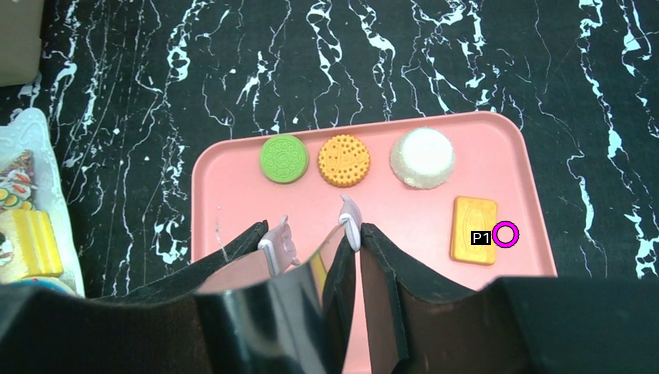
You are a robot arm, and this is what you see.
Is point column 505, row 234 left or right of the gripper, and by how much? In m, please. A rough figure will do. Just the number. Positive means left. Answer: -0.16
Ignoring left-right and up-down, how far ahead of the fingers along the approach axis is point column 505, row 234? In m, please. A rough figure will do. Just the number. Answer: 0.07
